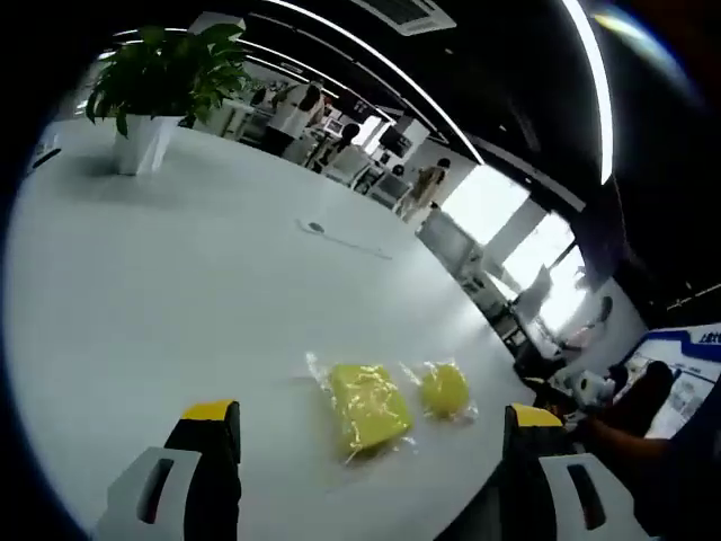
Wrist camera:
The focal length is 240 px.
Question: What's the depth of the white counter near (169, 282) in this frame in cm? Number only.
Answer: 19.6

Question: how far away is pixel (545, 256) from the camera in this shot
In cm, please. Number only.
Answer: 351.4

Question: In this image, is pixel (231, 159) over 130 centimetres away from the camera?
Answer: nope

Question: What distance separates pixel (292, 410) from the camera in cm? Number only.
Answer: 20.1

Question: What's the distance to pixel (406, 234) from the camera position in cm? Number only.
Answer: 103.5

